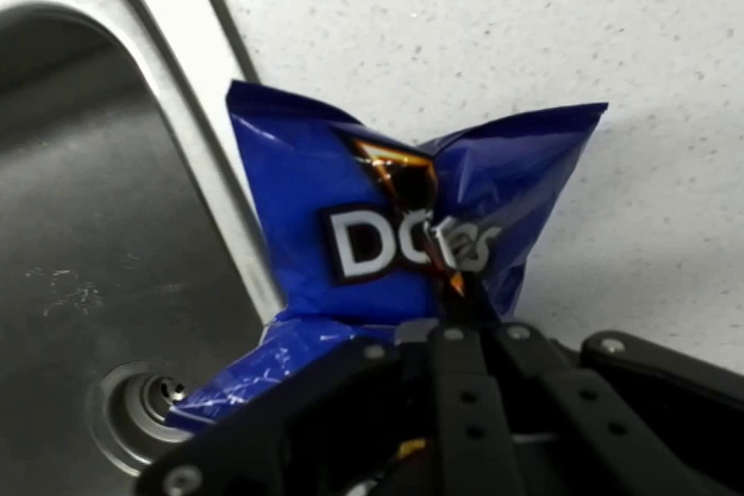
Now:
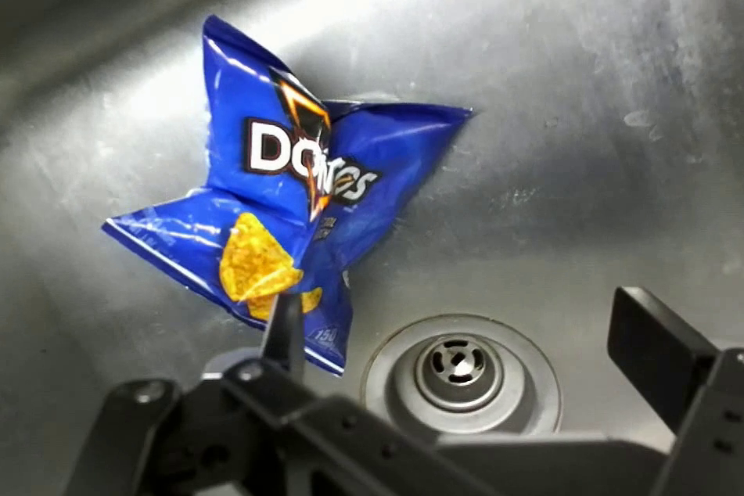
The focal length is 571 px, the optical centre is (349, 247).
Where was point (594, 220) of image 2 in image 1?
[221, 304]
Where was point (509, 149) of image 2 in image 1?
[163, 258]
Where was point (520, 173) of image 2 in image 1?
[171, 273]
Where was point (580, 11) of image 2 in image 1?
hidden
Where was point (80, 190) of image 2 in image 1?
out of view
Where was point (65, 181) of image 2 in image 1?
out of view
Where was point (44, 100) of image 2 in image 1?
out of view
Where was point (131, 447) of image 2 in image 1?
on the gripper
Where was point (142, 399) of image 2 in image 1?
on the gripper
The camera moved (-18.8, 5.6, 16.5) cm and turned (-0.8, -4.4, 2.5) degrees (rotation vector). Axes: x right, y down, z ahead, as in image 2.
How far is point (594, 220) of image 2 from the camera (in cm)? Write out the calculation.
In image 1: (221, 304)
Lens distortion: small
Without the rotation = (221, 304) rotated by (0.8, 4.4, -2.5) degrees = (269, 300)
Parallax in x = 269 - 594 = -325 px
Pixels from centre = 269 - 349 = -80 px
Depth = (focal length · move right - pixels from centre · move ahead) / parallax = (571 · (-18.8) - (-80) · 16.5) / (-325) = (-10734.8 - (-1320)) / (-325) = -9414.8 / (-325) = 29.0 cm
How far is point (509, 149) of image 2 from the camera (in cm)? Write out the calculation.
In image 1: (163, 258)
Lens distortion: small
Without the rotation = (163, 258) rotated by (0.8, 4.4, -2.5) degrees = (211, 257)
Parallax in x = 211 - 509 = -298 px
Pixels from centre = 211 - 349 = -138 px
Depth = (focal length · move right - pixels from centre · move ahead) / parallax = (571 · (-18.8) - (-138) · 16.5) / (-298) = (-10734.8 - (-2277)) / (-298) = -8457.8 / (-298) = 28.4 cm
